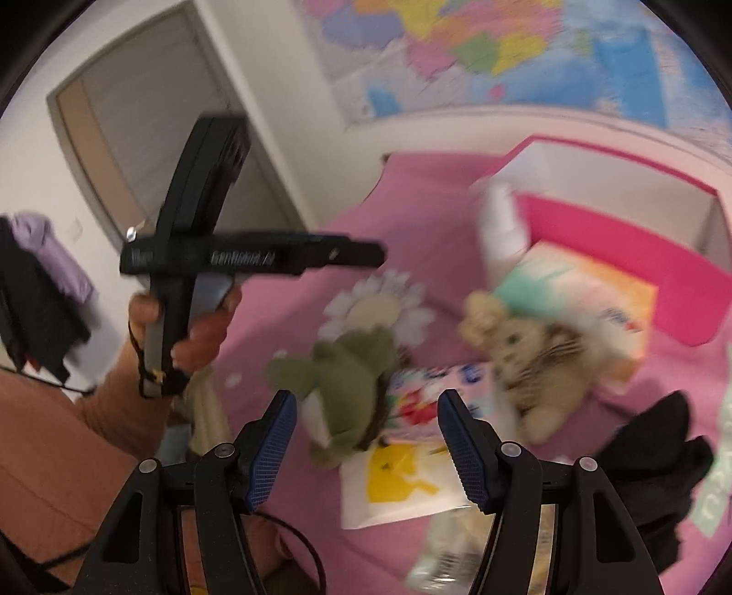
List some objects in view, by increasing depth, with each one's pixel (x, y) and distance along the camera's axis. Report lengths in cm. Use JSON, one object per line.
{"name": "beige teddy bear", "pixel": [546, 370], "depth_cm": 15.9}
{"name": "green plush toy", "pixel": [340, 391], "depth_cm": 16.4}
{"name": "white bottle", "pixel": [503, 234], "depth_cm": 20.1}

